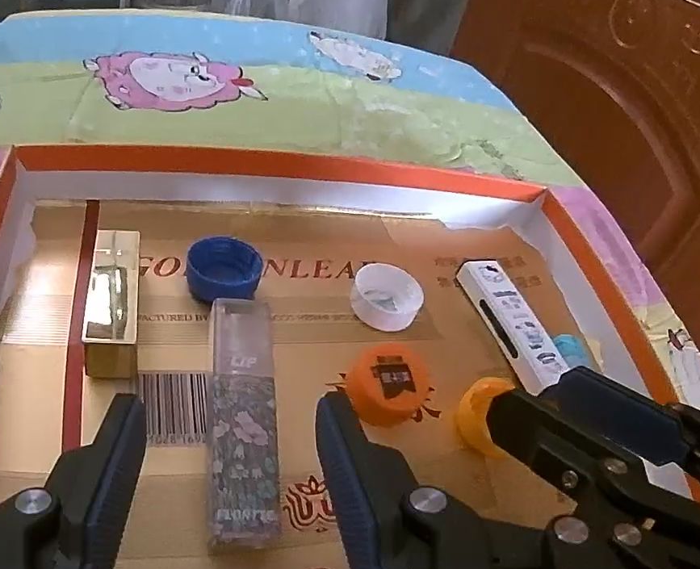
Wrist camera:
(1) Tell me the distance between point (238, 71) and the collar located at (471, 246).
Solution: not in this picture
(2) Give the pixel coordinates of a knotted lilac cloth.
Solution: no knotted lilac cloth in view
(3) Estimate the camera's range to the white cap.
Solution: 20.7 centimeters
(4) Guess how far point (322, 364) is from the lens.
Solution: 18.7 centimeters
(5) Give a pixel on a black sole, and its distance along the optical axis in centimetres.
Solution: no black sole visible
(6) Point (6, 204) to the blue cap located at (222, 268), how far?
Solution: 9.6 centimeters
(7) Between point (491, 425) and point (173, 137), which is further from where the shot was taken?
Solution: point (173, 137)
(8) Where in the image can you see a long floral lip box?
Solution: (242, 430)
